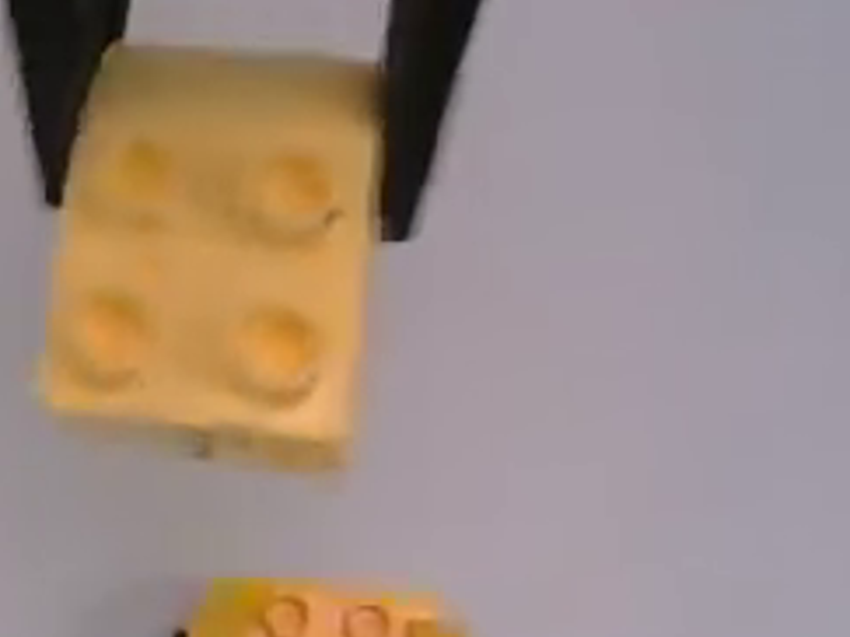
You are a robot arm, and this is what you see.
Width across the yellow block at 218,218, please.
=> Close to 0.031 m.
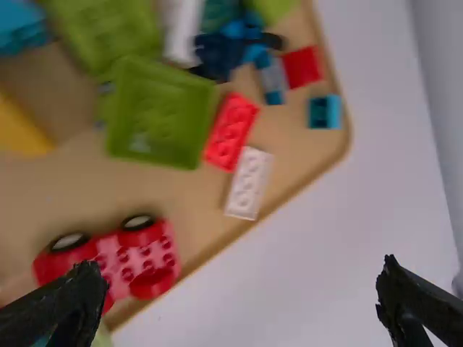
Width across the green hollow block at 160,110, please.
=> Close to 0.069 m.
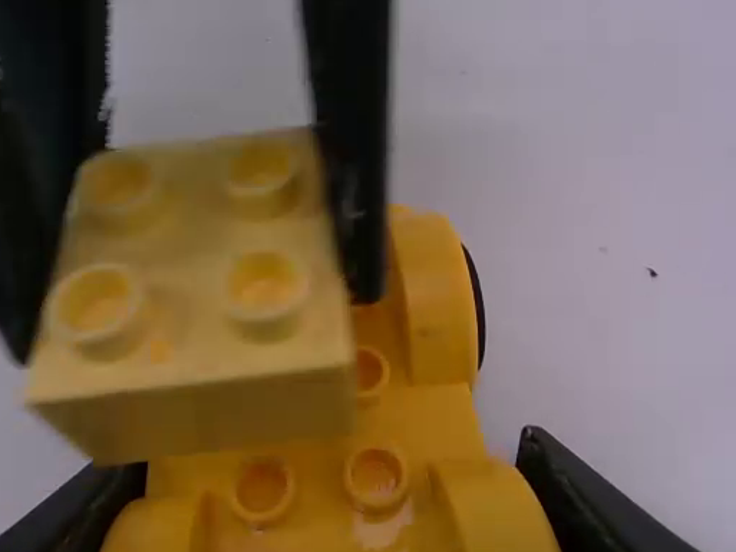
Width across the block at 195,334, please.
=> Close to 0.031 m.
